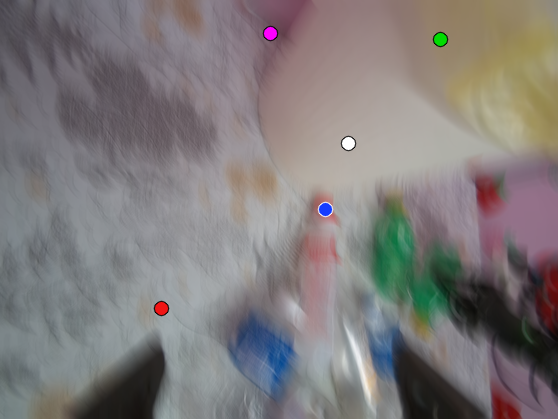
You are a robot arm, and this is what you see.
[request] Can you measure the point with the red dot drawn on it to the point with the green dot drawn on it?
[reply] approximately 308 mm
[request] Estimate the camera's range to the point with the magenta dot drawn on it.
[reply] approximately 382 mm
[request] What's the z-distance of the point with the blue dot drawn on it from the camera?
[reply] approximately 352 mm
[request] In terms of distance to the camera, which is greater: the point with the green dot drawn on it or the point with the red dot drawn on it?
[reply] the point with the red dot drawn on it
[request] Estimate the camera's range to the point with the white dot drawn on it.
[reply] approximately 240 mm
